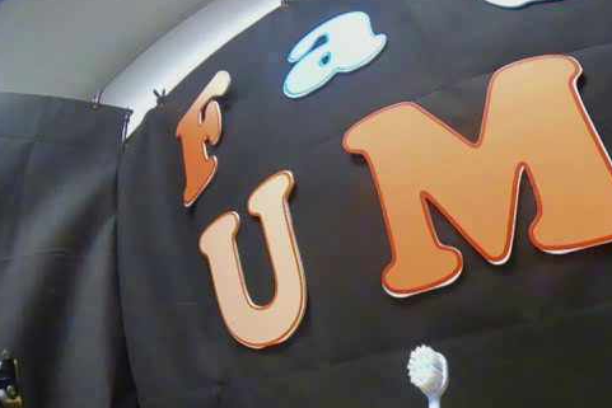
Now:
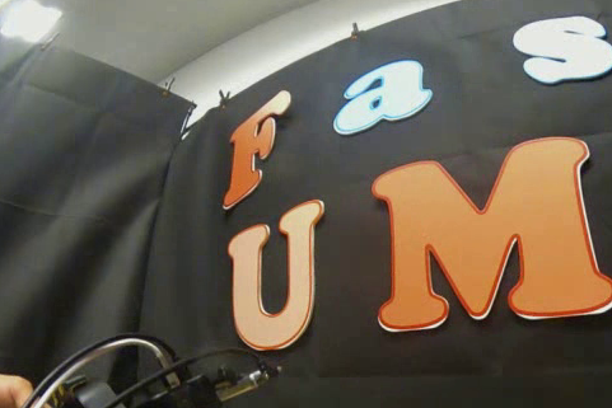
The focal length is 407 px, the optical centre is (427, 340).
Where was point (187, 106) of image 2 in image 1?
[123, 113]
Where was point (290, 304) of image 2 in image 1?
[280, 290]
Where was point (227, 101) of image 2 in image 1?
[164, 98]
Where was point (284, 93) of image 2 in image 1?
[221, 73]
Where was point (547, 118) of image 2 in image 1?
[523, 41]
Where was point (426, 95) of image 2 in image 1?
[380, 40]
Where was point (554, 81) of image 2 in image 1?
[519, 5]
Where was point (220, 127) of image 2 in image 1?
[163, 125]
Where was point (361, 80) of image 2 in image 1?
[304, 41]
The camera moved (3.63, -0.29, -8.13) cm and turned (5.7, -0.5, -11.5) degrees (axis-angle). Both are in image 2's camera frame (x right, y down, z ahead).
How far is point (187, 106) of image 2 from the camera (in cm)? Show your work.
In image 1: (123, 113)
Lens distortion: too large to triangulate
Depth ≈ 104.7 cm
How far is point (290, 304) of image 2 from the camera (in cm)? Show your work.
In image 1: (280, 290)
Lens distortion: too large to triangulate
Depth ≈ 78.9 cm
